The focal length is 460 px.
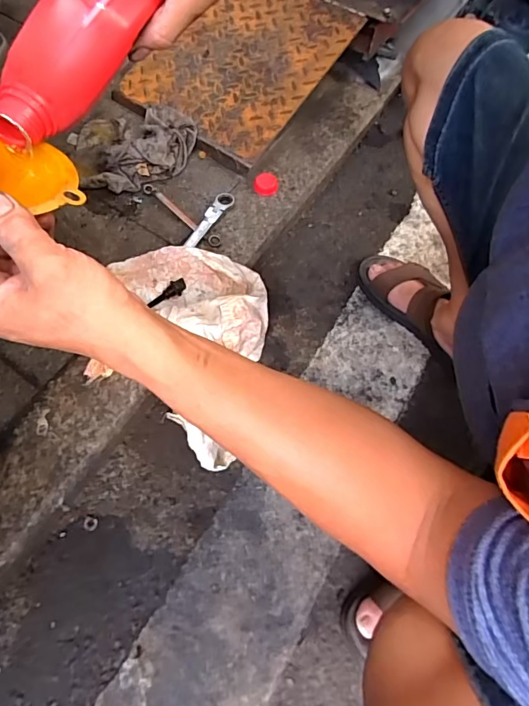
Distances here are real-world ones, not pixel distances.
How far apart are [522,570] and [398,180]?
0.83 metres

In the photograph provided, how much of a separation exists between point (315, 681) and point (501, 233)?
0.53 m

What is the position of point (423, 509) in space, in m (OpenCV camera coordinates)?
(0.098, 0.089, 0.320)

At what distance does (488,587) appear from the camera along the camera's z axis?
0.865 ft

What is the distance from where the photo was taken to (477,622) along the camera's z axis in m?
0.27

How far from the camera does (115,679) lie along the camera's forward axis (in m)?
0.60

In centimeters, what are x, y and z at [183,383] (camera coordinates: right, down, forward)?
(-5.1, 1.4, 29.5)

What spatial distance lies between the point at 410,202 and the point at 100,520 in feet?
2.50

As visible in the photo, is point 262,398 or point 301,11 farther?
point 301,11

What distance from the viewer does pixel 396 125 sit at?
97.5cm

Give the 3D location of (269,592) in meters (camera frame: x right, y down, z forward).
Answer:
(0.004, 0.272, 0.639)

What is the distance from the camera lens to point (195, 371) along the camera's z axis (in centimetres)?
29.7

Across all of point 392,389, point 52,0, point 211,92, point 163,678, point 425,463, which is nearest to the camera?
point 52,0

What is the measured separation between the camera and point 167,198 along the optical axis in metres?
0.79

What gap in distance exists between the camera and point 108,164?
0.76m

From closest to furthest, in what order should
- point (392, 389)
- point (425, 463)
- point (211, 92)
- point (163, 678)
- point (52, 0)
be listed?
1. point (52, 0)
2. point (425, 463)
3. point (163, 678)
4. point (392, 389)
5. point (211, 92)

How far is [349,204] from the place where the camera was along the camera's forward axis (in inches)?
34.82

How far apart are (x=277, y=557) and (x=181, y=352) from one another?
1.439 ft

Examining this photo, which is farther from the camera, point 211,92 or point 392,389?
point 211,92

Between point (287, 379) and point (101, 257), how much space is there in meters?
0.53

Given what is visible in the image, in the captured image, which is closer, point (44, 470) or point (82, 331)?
point (82, 331)

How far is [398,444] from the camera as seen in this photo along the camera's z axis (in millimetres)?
341

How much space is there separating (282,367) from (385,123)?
635 millimetres
